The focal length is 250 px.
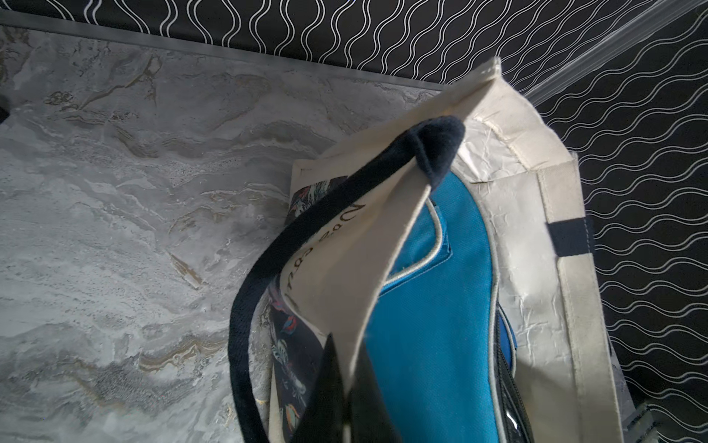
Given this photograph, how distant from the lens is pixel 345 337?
0.270 feet

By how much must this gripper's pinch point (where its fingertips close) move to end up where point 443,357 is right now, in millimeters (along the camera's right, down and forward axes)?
(68, 49, 85)

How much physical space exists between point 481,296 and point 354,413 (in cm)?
16.7

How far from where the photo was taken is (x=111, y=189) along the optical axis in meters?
0.28

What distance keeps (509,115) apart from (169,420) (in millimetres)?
424

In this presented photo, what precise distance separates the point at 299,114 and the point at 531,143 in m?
0.31

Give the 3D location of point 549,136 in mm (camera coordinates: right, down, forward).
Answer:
(191, -67, 234)

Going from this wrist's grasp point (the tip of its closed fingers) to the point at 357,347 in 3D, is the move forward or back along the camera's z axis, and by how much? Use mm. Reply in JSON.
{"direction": "back", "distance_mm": 18}

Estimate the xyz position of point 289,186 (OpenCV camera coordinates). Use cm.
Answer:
(-8.8, -3.5, 36.3)

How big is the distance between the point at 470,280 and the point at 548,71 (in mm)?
732

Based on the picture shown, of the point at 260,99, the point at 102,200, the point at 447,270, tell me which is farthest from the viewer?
the point at 260,99

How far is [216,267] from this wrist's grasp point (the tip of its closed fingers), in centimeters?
26.5

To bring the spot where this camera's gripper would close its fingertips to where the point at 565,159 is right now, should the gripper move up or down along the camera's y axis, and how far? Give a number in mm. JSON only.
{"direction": "up", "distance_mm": 100}

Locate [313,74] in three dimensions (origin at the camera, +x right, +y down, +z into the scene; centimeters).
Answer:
(-6.3, -22.3, 42.9)

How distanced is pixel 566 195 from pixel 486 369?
0.619 feet

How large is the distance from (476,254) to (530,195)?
108 mm

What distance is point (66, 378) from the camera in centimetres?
23.3

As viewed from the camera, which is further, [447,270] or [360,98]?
[360,98]

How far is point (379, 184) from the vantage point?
108 mm

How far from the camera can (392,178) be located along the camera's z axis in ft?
0.36

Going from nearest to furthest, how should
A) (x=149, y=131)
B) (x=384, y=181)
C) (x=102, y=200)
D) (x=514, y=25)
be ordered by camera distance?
1. (x=384, y=181)
2. (x=102, y=200)
3. (x=149, y=131)
4. (x=514, y=25)

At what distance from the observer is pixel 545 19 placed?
1.612 feet

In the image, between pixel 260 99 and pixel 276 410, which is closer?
pixel 276 410

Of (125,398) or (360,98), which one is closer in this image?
(125,398)

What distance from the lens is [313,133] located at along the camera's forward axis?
1.314ft

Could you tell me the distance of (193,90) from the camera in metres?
0.35

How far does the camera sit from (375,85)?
0.48 metres
